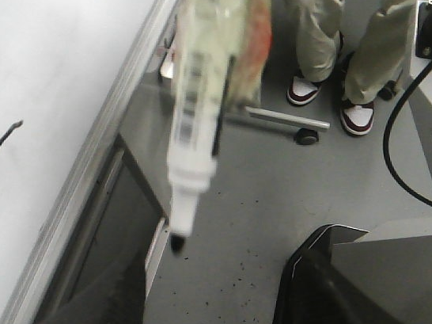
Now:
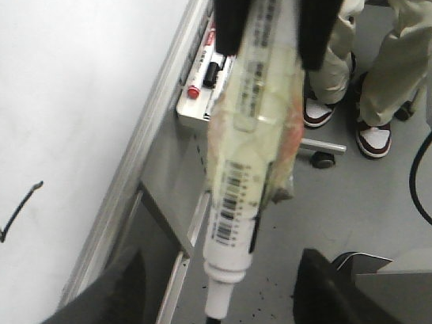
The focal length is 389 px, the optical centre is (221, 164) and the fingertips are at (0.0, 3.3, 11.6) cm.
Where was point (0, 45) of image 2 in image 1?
out of view
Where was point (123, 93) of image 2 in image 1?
[105, 41]
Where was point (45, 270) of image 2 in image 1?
[21, 209]
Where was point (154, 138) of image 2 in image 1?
[135, 89]
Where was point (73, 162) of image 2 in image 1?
[53, 104]
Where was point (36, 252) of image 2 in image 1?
[13, 190]
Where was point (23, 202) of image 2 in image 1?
[2, 140]
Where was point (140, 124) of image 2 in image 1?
[121, 74]
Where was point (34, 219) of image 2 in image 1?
[12, 157]
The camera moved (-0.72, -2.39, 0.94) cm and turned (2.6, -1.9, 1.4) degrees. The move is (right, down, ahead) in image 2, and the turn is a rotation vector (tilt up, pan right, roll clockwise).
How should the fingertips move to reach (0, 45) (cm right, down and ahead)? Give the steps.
In image 1: out of view, so can't triangulate
Estimated depth: about 23.3 cm
Right of the camera: about -13.1 cm
Down from the camera: about -7.0 cm
From the fingertips = (right, down, depth) - fingertips = (-13.1, -7.0, 23.3) - (0.0, 3.3, 11.6) = (-13.1, -10.3, 11.7) cm
Between the fingers? no
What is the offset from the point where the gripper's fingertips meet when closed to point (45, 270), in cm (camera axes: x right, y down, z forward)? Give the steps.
In image 1: (21, 209)
Lens distortion: small
Without the rotation = (21, 209) rotated by (-2.6, 1.9, -1.4) degrees = (37, 231)
Disparity in y = 231 - 270 = -39 px
Pixels from centre = 231 - 164 = 67 px
Depth = (focal length * move down - pixels from centre * move ahead) / disparity = (389 * (-2.39) - 67 * 0.94) / (-39) = (-929.71 - 62.98) / (-39) = -992.69 / (-39) = 25.5 cm
Right of the camera: about -11.4 cm
Down from the camera: about 6.8 cm
From the fingertips = (right, down, depth) - fingertips = (-11.4, 6.8, 25.5) - (0.0, 3.3, 11.6) = (-11.4, 3.5, 13.9) cm
Between the fingers? no
